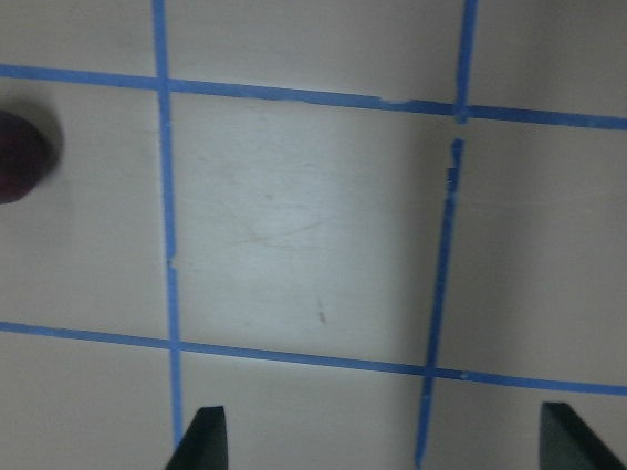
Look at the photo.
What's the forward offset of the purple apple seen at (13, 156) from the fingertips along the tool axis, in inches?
9.5in
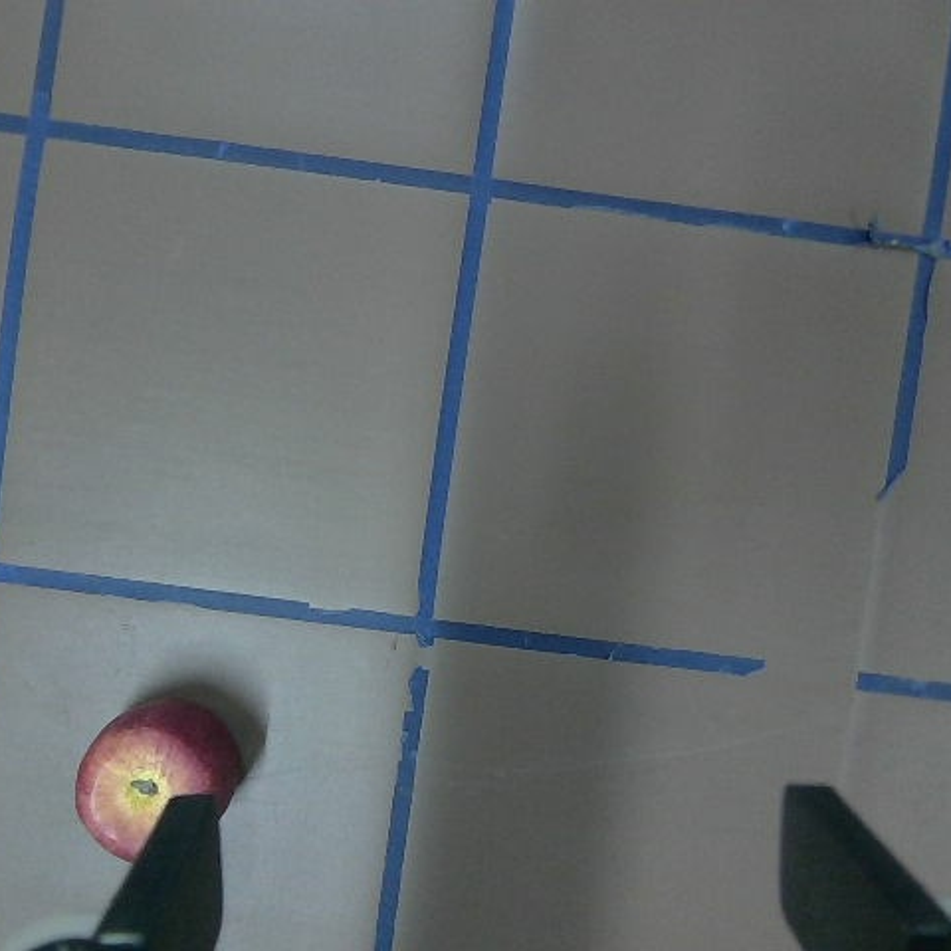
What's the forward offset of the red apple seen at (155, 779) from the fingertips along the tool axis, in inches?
10.3in
